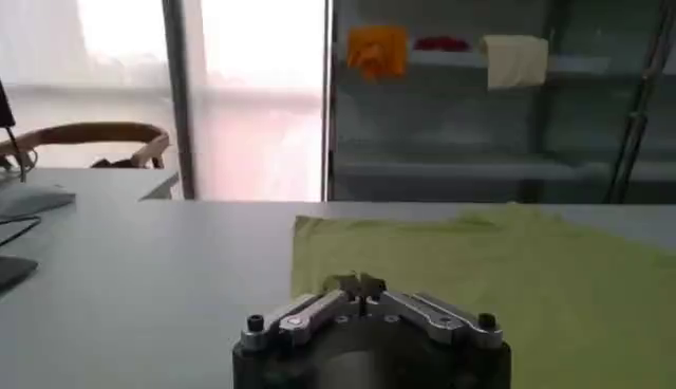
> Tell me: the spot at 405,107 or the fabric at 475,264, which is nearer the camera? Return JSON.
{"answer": "fabric at 475,264"}
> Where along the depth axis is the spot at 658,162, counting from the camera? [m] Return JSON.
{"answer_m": 1.338}
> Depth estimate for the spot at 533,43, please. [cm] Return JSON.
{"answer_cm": 107.7}
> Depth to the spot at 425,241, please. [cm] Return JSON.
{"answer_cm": 49.6}
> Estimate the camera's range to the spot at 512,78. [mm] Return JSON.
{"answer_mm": 1099}
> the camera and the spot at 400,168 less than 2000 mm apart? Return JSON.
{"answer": true}
